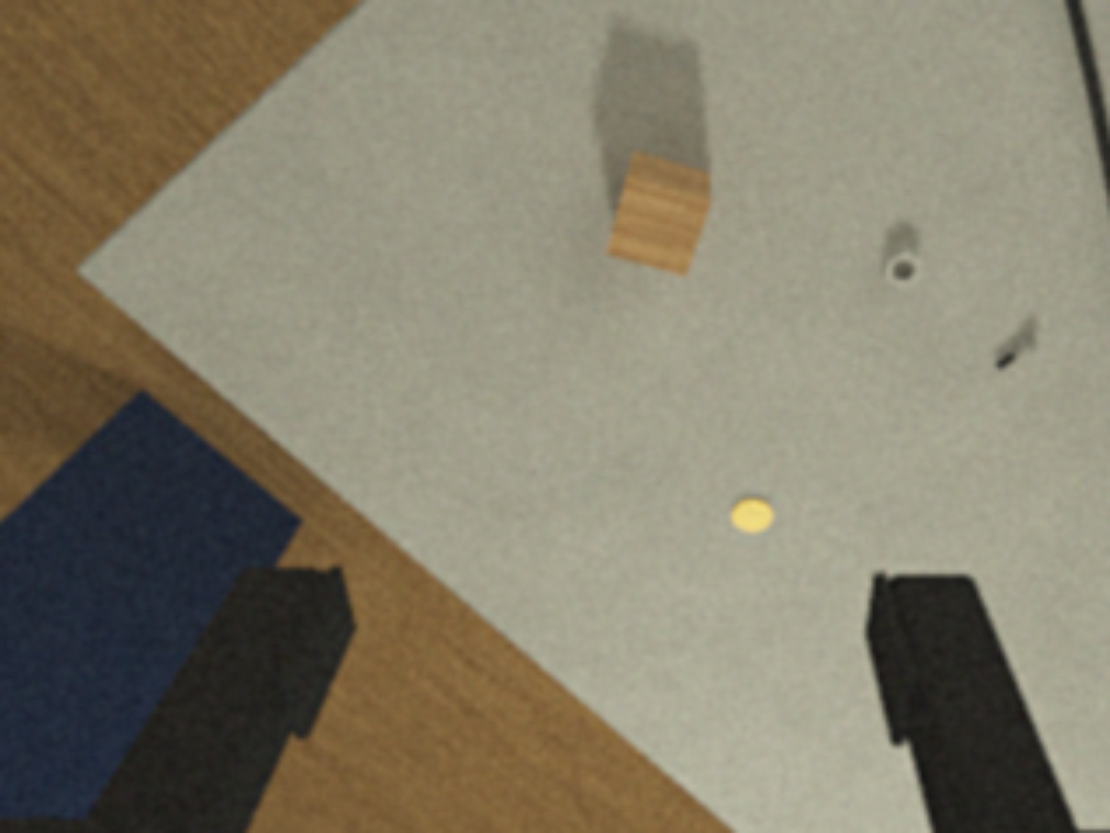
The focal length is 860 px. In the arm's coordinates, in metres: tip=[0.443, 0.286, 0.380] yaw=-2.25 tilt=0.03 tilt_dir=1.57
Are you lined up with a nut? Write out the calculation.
Nut: at (908, 274)
Where the gripper would land: (672, 111)
Offset right in the picture ≈ 0.113 m
Offset up in the picture ≈ -0.075 m
Picture right, in the arm's axes = (cos(yaw), sin(yaw)) = (cos(-2.25), sin(-2.25)) = (-0.628, -0.778)
Picture up, in the arm's axes = (-sin(yaw), cos(yaw)) = (0.778, -0.628)
Move = offset right × picture right + offset up × picture up = 0.113 × (-0.628, -0.778) + (-0.075) × (0.778, -0.628) = (-0.129, -0.041) m
Goal = tip + move = (0.443, 0.286) + (-0.129, -0.041) = (0.314, 0.245) m
Length of the move = √((-0.129)² + (-0.041)²) = 0.135 m
Lined up (within 0.02 m)? 0.135 ≥ 0.02, so no
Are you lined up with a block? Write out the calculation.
Block: at (660, 215)
Where the gripper would land: (672, 111)
Offset right in the picture ≈ -0.004 m
Offset up in the picture ≈ -0.034 m
Picture right, in the arm's axes = (cos(yaw), sin(yaw)) = (cos(-2.25), sin(-2.25)) = (-0.628, -0.778)
Picture up, in the arm's axes = (-sin(yaw), cos(yaw)) = (0.778, -0.628)
Move = offset right × picture right + offset up × picture up = -0.004 × (-0.628, -0.778) + (-0.034) × (0.778, -0.628) = (-0.024, 0.024) m
Goal = tip + move = (0.443, 0.286) + (-0.024, 0.024) = (0.419, 0.310) m
Length of the move = √((-0.024)² + 0.024²) = 0.034 m
Lined up (within 0.02 m)? 0.034 ≥ 0.02, so no
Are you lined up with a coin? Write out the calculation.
Coin: at (751, 516)
Where the gripper would land: (672, 111)
Offset right in the picture ≈ 0.045 m
Offset up in the picture ≈ -0.227 m
Picture right, in the arm's axes = (cos(yaw), sin(yaw)) = (cos(-2.25), sin(-2.25)) = (-0.628, -0.778)
Picture up, in the arm's axes = (-sin(yaw), cos(yaw)) = (0.778, -0.628)
Move = offset right × picture right + offset up × picture up = 0.045 × (-0.628, -0.778) + (-0.227) × (0.778, -0.628) = (-0.205, 0.108) m
Goal = tip + move = (0.443, 0.286) + (-0.205, 0.108) = (0.238, 0.394) m
Length of the move = √((-0.205)² + 0.108²) = 0.232 m
Lined up (within 0.02 m)? 0.232 ≥ 0.02, so no
